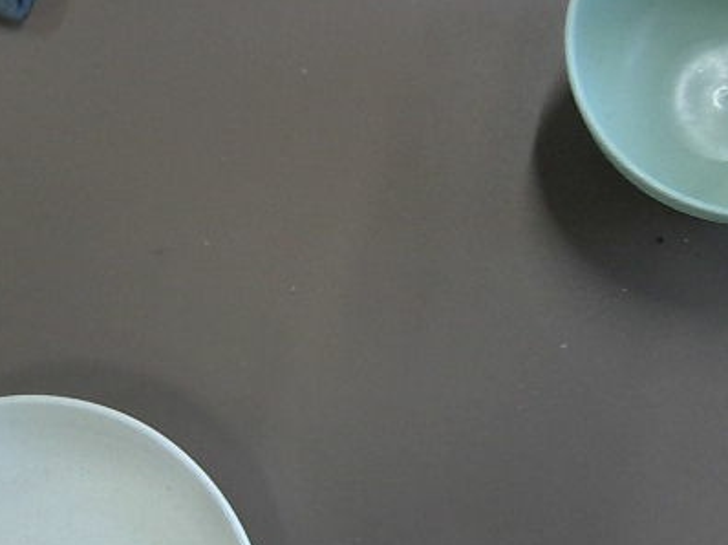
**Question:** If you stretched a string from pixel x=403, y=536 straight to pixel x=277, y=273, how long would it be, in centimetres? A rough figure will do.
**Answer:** Around 12 cm.

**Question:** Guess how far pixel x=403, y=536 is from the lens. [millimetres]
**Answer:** Around 326 mm.

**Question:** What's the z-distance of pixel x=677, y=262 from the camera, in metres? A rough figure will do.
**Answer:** Around 0.33 m.

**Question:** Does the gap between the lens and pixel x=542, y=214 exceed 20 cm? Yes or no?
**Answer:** Yes.

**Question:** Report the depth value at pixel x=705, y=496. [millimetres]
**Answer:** Around 307 mm.

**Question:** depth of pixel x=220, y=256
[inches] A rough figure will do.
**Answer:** Around 14 in.

